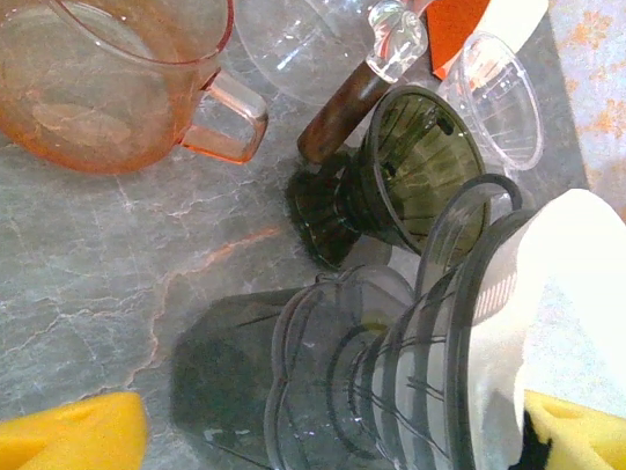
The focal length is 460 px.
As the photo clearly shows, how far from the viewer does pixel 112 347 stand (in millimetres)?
210

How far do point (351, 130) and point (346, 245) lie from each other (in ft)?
0.263

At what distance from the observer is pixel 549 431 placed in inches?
2.80

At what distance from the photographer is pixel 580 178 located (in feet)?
2.029

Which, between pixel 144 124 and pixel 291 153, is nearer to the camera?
pixel 144 124

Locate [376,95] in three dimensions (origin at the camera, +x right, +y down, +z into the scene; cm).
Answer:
(3.4, -7.4, 24.3)

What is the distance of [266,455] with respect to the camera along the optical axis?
148mm

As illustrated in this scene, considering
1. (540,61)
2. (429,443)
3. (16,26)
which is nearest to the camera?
(429,443)

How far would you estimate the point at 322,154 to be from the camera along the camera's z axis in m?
0.263

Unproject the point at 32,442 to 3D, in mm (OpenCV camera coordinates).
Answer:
(-44, 33, 70)

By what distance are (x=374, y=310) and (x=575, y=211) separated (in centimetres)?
8.9

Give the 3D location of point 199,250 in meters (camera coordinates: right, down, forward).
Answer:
(-0.062, 0.009, 0.248)

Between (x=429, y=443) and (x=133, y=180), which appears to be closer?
(x=429, y=443)

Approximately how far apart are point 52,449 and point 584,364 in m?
0.139

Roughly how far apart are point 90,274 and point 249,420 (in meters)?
0.107

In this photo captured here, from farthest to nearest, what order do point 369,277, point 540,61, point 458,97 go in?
point 540,61, point 458,97, point 369,277

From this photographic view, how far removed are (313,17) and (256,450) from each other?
0.307m

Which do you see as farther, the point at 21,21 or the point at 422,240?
the point at 422,240

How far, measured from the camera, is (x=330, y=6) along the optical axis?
14.31 inches

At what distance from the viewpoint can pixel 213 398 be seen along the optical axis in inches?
7.41

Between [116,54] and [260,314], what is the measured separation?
0.106 metres

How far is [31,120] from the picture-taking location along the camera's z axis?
0.206m

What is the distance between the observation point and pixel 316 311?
16.5cm
